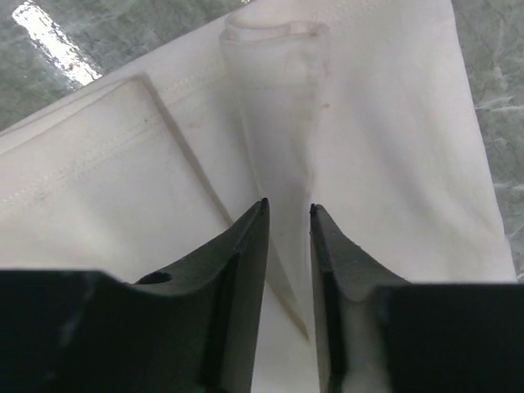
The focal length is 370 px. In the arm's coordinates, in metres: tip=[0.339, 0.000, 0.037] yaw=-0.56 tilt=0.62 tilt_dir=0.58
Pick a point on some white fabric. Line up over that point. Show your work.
White fabric: at (339, 67)
Spot straight below the gripper: (276, 189)
Offset right in the image ≈ 0.028 m
Offset up in the image ≈ 0.054 m
Image right, in the arm's axes = (cos(yaw), sin(yaw)) = (cos(-0.56), sin(-0.56)) = (0.847, -0.531)
Image up, in the arm's axes = (-sin(yaw), cos(yaw)) = (0.531, 0.847)
Move = offset right * image right + offset up * image up = 0.028 * (0.847, -0.531) + 0.054 * (0.531, 0.847) = (0.052, 0.031) m
Target = tip + move = (0.339, 0.000) + (0.052, 0.031) = (0.391, 0.031) m
Distance to move = sqrt(0.052^2 + 0.031^2) = 0.061 m
Lined up to begin with (within 0.02 m)? 0.061 >= 0.02, so no
